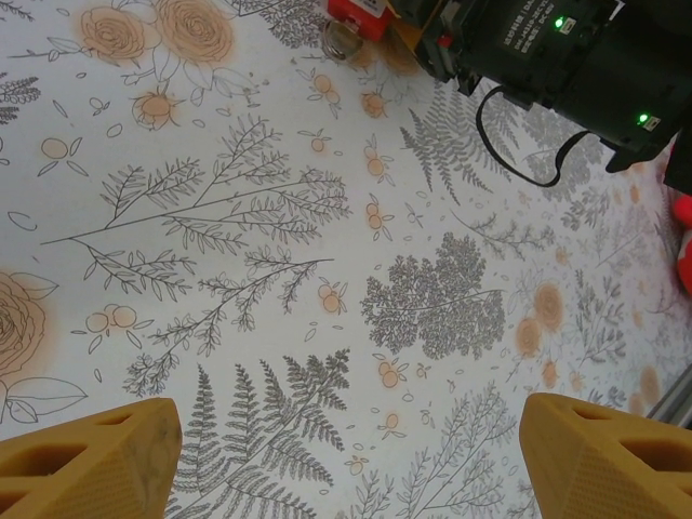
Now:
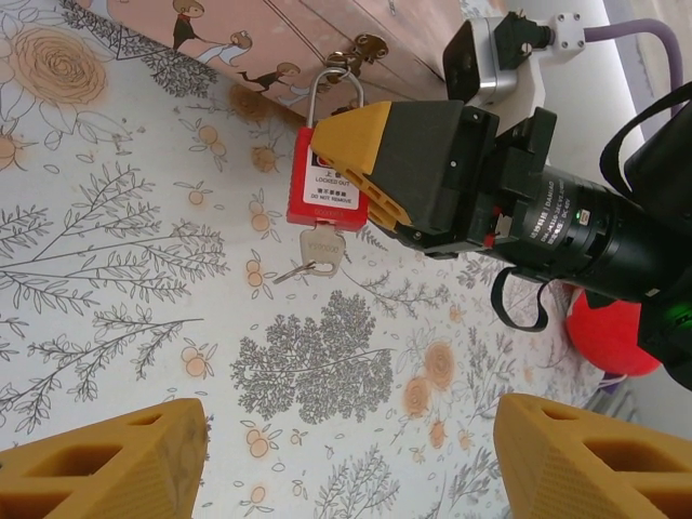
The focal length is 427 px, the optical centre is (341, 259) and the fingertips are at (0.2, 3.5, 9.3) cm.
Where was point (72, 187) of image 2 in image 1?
[217, 139]
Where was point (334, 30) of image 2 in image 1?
out of view
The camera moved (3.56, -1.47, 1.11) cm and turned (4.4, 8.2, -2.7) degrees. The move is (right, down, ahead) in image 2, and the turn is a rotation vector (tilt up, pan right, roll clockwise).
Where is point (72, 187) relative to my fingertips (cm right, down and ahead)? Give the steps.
In image 1: (217, 139)
Lens distortion: small
With the camera's turn undone = (217, 139) rotated by (-4.4, -8.2, 2.7) degrees = (156, 161)
Disparity in x = 156 - 72 = 84 px
Pixels from centre = 156 - 341 = -185 px
Depth = (focal length * move right - pixels from centre * move ahead) / disparity = (427 * 3.56 - (-185) * 1.11) / 84 = (1520.12 - (-205.35)) / 84 = 1725.47 / 84 = 20.5 cm
Right of the camera = (x - centre x) * depth / focal length = (72 - 341) * 20.5 / 427 = -12.9 cm
Down from the camera = (y - centre y) * depth / focal length = (187 - 259) * 20.5 / 427 = -3.5 cm
From the fingertips = (right, down, depth) - fingertips = (-12.9, -3.5, 20.5) - (0.2, 3.5, 9.3) = (-13.1, -7.0, 11.2) cm
Is that point where the fingertips would close? no
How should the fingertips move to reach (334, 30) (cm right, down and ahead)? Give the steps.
In image 1: out of view, so can't triangulate
Depth: about 21.0 cm
Right of the camera = (x - centre x) * depth / focal length = (334 - 341) * 21.0 / 427 = -0.3 cm
Down from the camera = (y - centre y) * depth / focal length = (30 - 259) * 21.0 / 427 = -11.3 cm
From the fingertips = (right, down, depth) - fingertips = (-0.3, -11.3, 21.0) - (0.2, 3.5, 9.3) = (-0.5, -14.8, 11.7) cm
Is that point where the fingertips would close? no
